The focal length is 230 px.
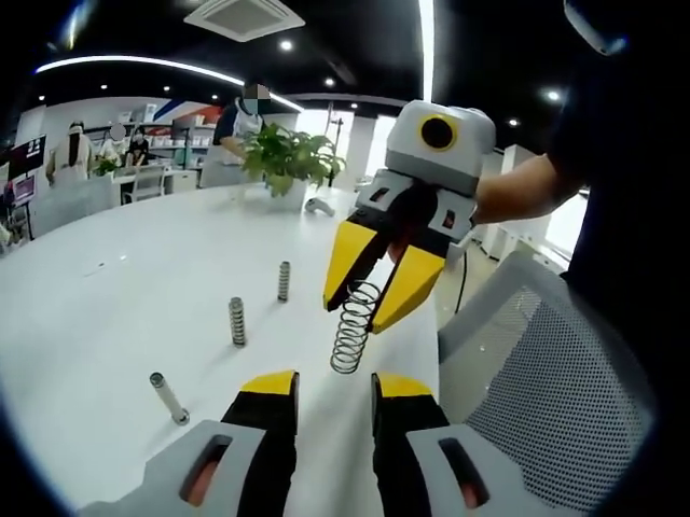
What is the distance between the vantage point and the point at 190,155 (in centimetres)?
302.5

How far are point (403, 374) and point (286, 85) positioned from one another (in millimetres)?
5841

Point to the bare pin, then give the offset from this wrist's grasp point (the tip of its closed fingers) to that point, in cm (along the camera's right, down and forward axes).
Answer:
[167, 395], offset (-12.4, 3.1, -1.0)

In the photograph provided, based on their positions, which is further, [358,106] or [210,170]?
[358,106]

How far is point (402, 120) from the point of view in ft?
0.460

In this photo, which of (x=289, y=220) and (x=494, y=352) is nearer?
(x=494, y=352)

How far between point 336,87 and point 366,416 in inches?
219.80

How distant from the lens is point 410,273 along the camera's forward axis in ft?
0.413

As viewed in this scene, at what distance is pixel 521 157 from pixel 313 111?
5.026 metres

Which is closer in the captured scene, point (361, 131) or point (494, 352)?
point (494, 352)

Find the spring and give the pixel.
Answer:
(354,325)

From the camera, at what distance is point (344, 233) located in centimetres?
14.7

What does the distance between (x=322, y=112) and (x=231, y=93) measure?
92.71 inches

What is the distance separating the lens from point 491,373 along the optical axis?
8.62 inches

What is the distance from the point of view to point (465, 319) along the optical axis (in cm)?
28.7

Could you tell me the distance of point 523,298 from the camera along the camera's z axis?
215 mm

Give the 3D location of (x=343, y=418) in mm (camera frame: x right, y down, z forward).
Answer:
(2, 128, 163)

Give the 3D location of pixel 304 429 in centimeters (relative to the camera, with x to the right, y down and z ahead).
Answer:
(-2.9, 12.9, 14.7)

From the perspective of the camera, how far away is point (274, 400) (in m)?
0.076
